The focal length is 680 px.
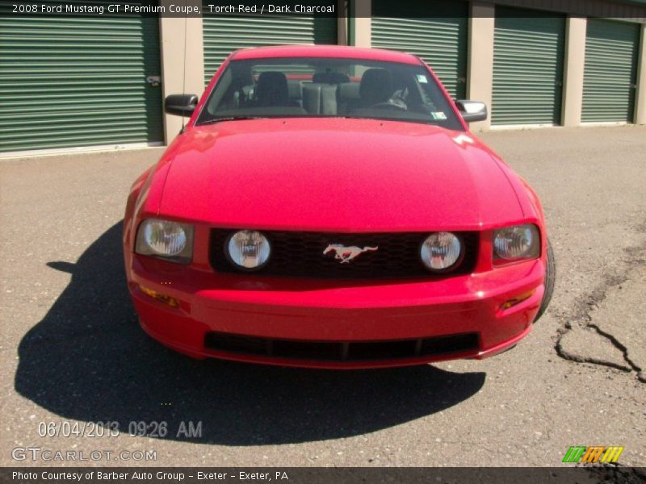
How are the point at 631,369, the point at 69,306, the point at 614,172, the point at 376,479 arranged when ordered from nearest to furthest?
the point at 376,479
the point at 631,369
the point at 69,306
the point at 614,172

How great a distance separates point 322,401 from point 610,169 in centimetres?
788

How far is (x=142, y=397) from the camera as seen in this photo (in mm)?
2896

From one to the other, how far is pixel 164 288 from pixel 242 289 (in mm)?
323

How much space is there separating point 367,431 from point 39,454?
122 centimetres

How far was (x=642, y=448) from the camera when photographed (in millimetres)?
2596

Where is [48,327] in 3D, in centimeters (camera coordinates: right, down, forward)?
(-145, 45, 361)

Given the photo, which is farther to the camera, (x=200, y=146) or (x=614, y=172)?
(x=614, y=172)

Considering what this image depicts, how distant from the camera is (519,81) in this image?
53.2ft

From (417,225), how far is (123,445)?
4.53 ft

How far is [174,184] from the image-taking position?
2885 millimetres

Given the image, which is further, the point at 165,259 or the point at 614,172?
the point at 614,172

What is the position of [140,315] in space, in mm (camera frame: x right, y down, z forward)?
(-755, 305, 2822)

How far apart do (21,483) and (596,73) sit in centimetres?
1851

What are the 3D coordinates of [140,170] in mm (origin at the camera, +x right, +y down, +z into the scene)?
(-2287, -894, 8555)

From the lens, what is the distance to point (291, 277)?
2646mm

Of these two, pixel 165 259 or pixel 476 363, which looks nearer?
pixel 165 259

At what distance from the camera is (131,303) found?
3930 millimetres

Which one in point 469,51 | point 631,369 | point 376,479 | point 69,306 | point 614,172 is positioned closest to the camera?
point 376,479

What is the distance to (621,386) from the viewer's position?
3.09 meters

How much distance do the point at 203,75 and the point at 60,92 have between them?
7.62 ft

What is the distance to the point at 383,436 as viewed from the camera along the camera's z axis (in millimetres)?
2658

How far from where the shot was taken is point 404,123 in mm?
3887
